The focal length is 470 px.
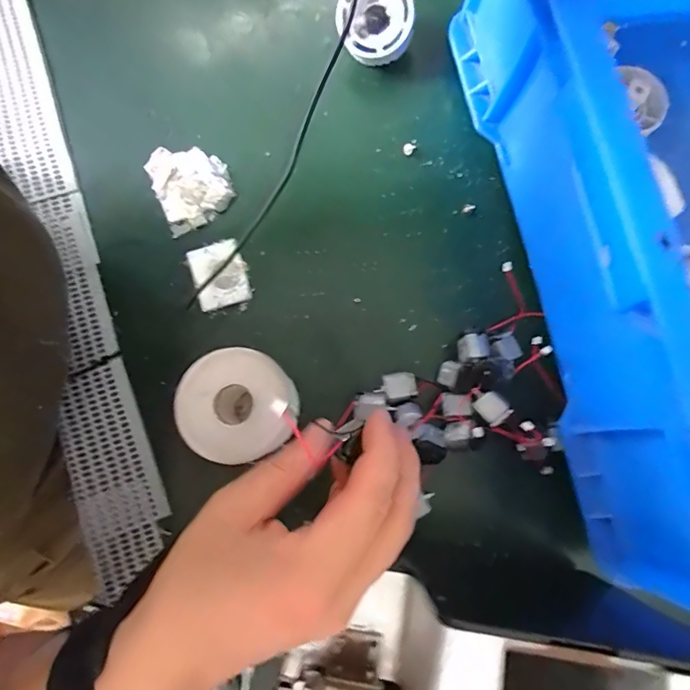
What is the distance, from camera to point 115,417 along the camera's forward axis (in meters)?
0.321

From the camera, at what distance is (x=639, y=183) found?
203 mm

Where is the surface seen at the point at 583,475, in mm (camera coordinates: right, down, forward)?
(144, 79, 286)

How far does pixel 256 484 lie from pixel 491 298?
0.736 ft

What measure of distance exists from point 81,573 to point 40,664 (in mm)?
274

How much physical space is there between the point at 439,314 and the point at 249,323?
13.6cm

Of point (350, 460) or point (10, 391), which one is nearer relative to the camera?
point (350, 460)

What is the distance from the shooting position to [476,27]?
340 millimetres

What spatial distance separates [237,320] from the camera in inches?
13.28

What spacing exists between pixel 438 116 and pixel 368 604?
33.5 cm

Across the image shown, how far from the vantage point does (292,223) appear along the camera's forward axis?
351mm

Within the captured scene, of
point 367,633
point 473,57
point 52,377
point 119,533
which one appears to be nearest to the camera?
point 367,633

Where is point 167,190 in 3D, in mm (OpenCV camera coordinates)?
(-130, -113, 347)

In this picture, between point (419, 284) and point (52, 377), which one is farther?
point (419, 284)

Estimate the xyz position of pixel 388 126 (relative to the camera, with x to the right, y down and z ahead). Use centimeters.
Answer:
(3.4, -16.8, 36.6)

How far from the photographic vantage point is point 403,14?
344mm

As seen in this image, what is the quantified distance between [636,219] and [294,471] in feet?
0.590

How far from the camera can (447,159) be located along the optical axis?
359 mm

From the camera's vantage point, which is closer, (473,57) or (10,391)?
(10,391)

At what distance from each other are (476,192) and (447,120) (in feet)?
0.197

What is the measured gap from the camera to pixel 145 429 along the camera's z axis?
1.056ft

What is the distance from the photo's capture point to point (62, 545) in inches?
14.78

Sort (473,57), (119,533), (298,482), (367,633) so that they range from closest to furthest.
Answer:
(298,482) < (367,633) < (119,533) < (473,57)
